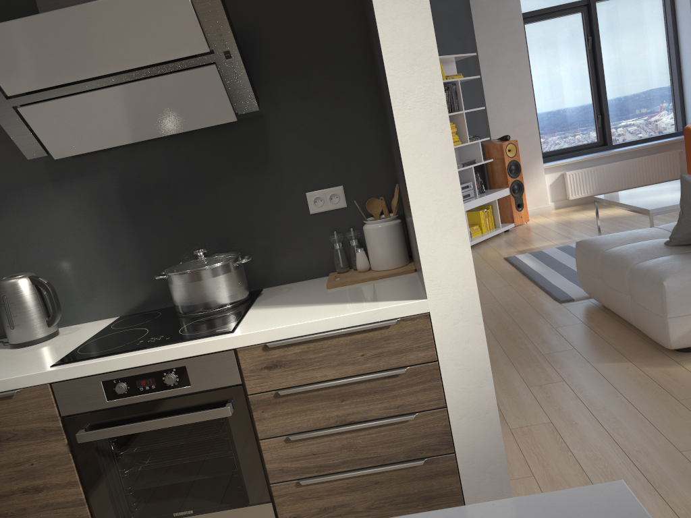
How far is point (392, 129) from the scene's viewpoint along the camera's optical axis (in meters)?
1.89

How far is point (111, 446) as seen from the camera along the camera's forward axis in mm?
1901

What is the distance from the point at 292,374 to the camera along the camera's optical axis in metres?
1.83

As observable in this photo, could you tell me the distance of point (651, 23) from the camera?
759cm

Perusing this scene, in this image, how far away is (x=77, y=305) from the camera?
2.44m

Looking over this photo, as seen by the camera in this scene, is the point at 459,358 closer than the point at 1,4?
Yes

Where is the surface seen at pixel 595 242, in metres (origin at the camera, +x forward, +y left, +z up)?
(3.82, -1.60, 0.11)

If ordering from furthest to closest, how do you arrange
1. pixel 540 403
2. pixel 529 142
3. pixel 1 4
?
1. pixel 529 142
2. pixel 540 403
3. pixel 1 4

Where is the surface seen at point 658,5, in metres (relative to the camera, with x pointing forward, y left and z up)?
(7.55, -3.95, 3.20)

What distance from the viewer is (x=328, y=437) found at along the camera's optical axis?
1868 mm

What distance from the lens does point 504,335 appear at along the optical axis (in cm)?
373

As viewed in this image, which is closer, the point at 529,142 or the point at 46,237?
the point at 46,237

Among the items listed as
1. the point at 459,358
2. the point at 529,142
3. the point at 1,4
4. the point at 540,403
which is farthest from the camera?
the point at 529,142

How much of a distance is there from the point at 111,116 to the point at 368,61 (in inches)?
37.6

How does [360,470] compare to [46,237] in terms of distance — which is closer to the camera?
[360,470]

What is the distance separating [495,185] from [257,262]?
209 inches

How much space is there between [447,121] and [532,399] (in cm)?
168

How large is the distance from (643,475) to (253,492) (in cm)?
137

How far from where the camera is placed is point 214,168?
2317mm

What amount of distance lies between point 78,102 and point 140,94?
217 millimetres

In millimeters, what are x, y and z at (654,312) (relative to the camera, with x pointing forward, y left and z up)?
(2959, -1526, -265)

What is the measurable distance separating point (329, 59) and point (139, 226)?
985 mm

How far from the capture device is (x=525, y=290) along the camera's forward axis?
4569 mm
